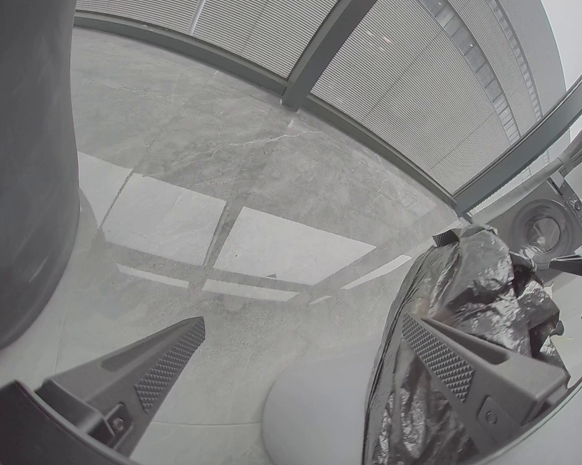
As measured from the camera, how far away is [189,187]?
1.025ft

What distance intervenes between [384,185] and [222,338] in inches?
29.55

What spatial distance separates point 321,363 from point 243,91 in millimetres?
748

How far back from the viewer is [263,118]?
54.7 cm

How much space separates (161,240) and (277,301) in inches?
7.05

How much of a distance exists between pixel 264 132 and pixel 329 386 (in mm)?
558

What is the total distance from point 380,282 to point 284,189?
289 mm

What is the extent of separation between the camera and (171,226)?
0.267 meters

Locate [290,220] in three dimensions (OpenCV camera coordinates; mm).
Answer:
(-2, -23, 391)

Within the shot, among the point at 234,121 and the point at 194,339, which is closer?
the point at 194,339

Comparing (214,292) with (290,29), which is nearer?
(214,292)

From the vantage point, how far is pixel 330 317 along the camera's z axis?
12.78 inches

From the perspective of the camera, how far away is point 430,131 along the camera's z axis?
0.882 meters

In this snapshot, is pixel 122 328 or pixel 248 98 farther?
pixel 248 98

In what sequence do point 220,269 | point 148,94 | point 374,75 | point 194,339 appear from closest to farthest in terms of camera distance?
point 194,339
point 220,269
point 148,94
point 374,75

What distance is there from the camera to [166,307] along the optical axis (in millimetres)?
216

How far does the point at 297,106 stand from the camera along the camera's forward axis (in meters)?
0.693

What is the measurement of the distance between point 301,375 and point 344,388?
0.253 ft

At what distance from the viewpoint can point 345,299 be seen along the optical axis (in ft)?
1.176

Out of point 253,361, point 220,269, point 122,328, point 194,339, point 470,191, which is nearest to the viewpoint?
point 194,339

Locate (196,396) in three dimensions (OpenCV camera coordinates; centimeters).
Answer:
(-10.1, 17.5, 18.1)

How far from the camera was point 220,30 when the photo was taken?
536 mm

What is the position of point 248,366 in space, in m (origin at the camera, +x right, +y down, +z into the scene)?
(-0.052, 0.162, 0.229)
